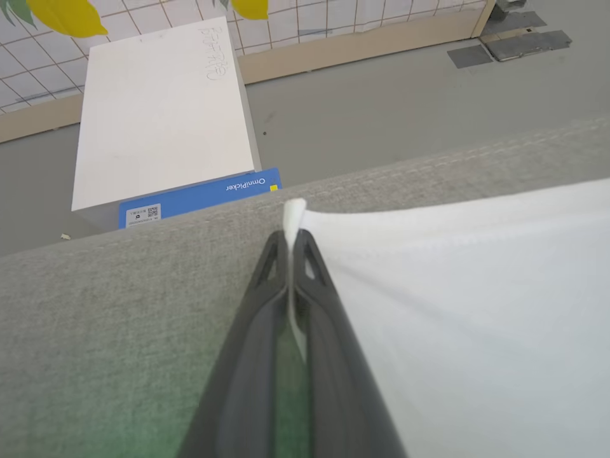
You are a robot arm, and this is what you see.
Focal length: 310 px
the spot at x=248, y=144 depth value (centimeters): 35.8
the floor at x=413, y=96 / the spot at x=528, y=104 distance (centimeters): 19.3
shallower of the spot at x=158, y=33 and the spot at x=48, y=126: spot at x=158, y=33
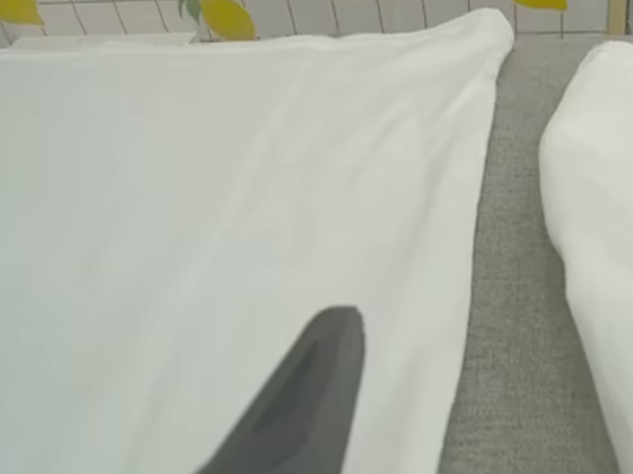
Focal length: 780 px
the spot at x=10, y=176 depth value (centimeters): 29.2
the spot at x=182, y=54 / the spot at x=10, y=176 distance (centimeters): 10.4
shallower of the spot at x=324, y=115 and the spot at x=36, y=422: spot at x=36, y=422
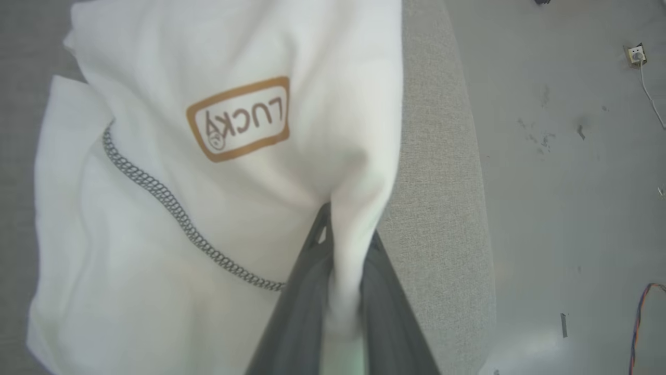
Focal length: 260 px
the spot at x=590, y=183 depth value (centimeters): 89.1
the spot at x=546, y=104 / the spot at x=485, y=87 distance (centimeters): 27.9
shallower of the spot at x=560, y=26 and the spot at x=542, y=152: spot at x=542, y=152
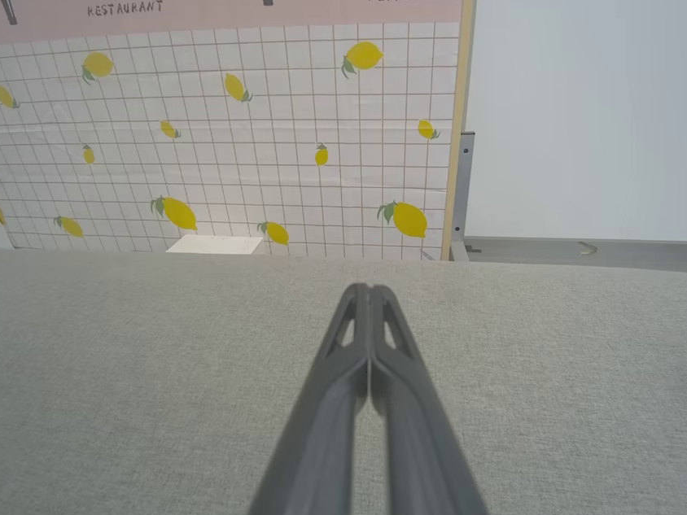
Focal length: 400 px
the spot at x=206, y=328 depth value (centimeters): 35.9
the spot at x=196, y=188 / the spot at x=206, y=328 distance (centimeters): 73.2
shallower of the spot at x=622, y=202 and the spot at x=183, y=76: spot at x=183, y=76
